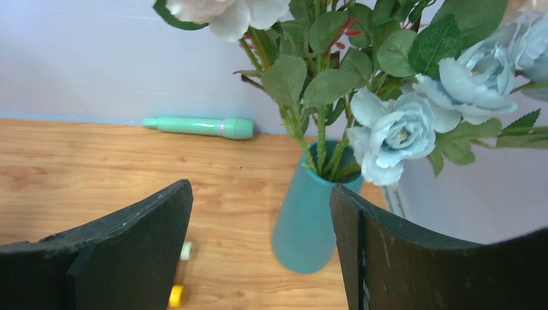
### How far is the surface at (517, 137) from where the picture was taken, in m?
0.172

### From the surface at (530, 160), how far is the surface at (531, 81), in m?
0.213

### Depth to the surface at (386, 110), please. Measure in m.
0.192

### If you measured straight from the surface at (517, 137) to the surface at (386, 110) with a ruler, what would you get, in m?
0.080

### Camera-to-surface at (531, 81) range, in m?
0.155

### How far away does the surface at (530, 160) sit from the point where this was shot, in m?
0.306

### What is the range offset of the surface at (104, 138) behind the surface at (247, 290), in m?
0.169

